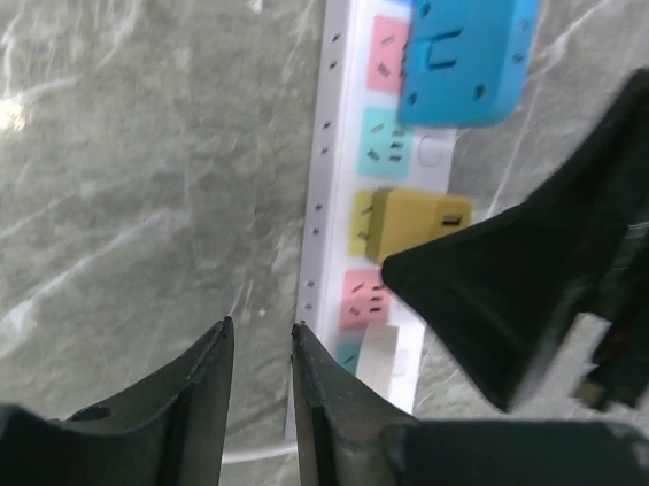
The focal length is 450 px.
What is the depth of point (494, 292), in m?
0.150
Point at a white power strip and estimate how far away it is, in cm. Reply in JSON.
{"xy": [354, 40], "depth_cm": 21.2}
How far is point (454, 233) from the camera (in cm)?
15.8
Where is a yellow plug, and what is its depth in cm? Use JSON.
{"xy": [408, 217], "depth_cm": 21.7}
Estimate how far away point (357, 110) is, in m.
0.221
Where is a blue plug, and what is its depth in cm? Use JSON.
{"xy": [466, 63], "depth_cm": 19.5}
